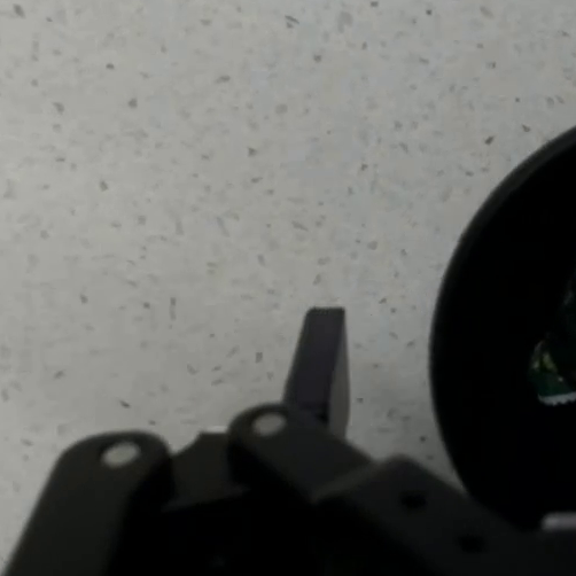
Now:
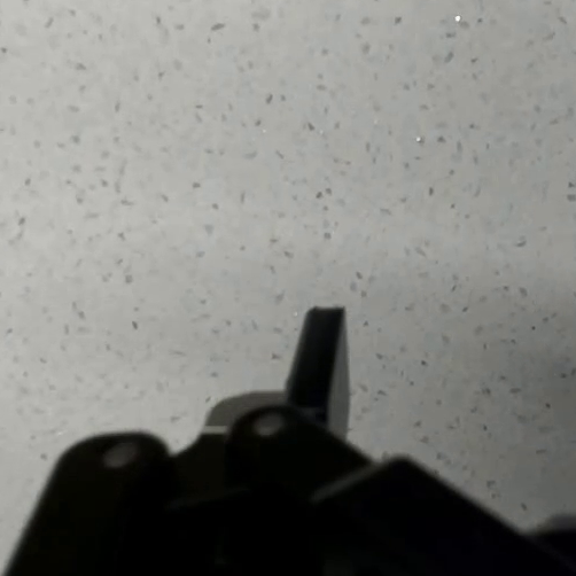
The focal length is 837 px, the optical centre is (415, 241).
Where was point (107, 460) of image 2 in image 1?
on the gripper
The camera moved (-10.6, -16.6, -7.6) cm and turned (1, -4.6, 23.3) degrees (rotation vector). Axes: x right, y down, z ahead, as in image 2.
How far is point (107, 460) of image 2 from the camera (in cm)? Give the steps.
Same point in image 1: it moves with the camera, so can't triangulate
Depth ≈ 10.4 cm
